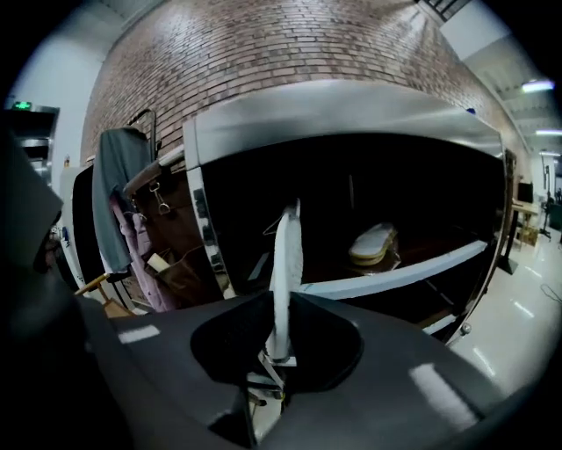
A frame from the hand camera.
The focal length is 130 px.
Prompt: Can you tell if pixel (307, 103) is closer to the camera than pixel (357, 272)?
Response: yep

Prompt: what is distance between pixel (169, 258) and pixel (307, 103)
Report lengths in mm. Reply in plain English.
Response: Around 365 mm, point to point.

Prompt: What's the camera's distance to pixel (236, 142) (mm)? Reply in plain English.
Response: It's roughly 138 mm from the lens.

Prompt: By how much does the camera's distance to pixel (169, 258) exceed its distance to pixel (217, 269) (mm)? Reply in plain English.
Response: It's 52 mm farther away.

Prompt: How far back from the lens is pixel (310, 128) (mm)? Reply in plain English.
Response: Roughly 126 mm.

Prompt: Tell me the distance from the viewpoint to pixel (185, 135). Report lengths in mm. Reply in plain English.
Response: Pixel (185, 135) sits about 141 mm away.

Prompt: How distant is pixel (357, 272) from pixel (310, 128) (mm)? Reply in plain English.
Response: Around 251 mm.

